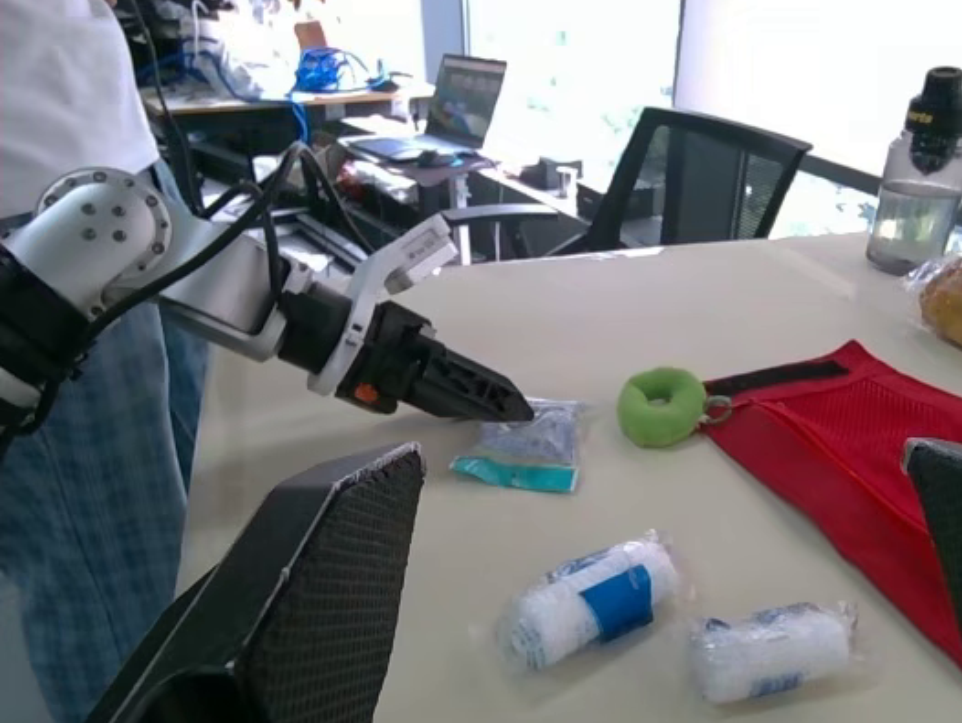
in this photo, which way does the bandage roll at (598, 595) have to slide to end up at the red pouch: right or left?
right
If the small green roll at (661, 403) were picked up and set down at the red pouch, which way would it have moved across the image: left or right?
right
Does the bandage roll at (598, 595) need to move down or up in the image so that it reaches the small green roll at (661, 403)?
up
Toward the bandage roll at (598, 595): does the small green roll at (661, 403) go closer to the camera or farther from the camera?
closer
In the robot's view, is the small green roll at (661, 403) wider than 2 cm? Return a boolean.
true
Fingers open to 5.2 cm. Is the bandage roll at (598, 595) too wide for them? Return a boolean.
false
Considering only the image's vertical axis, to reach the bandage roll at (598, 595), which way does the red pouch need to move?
down
